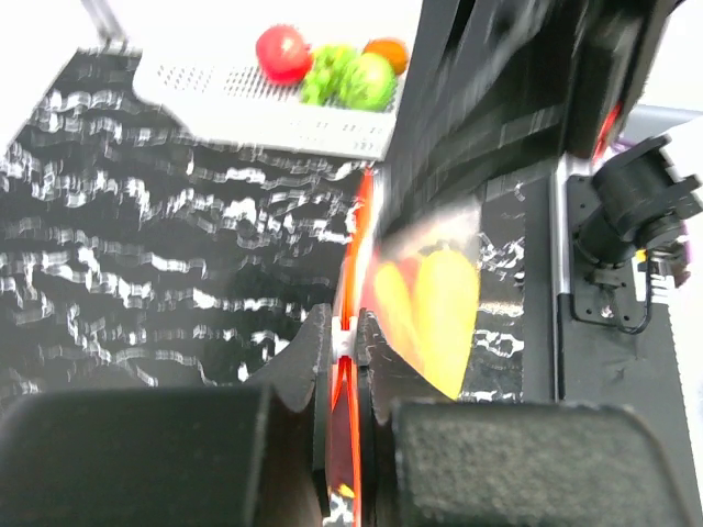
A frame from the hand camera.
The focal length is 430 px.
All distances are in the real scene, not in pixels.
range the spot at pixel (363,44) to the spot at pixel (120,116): 37.0 cm
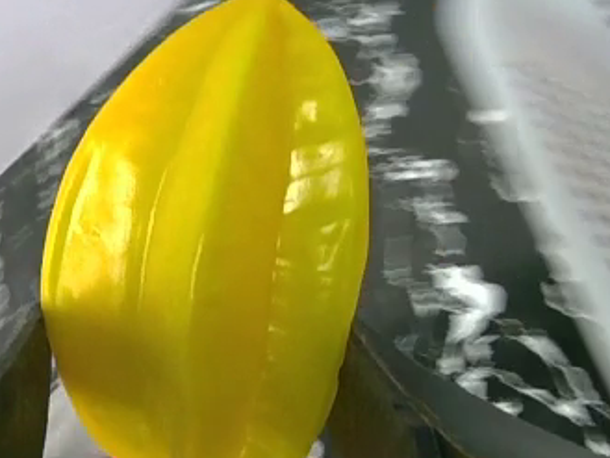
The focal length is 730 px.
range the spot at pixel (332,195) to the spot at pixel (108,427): 5.9 cm
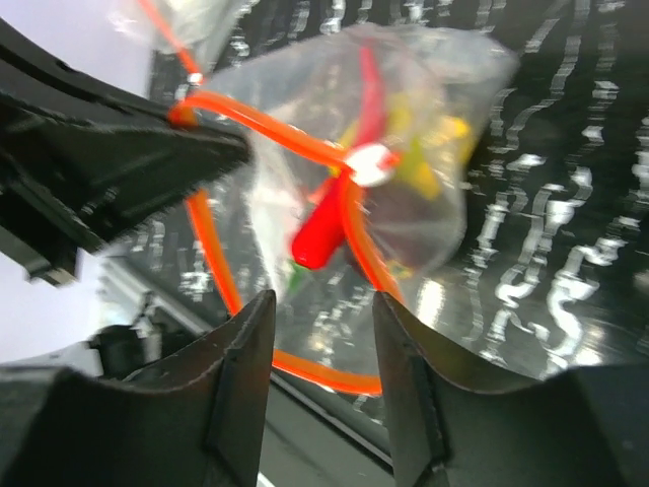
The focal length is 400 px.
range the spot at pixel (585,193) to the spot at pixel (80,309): 86.1 cm
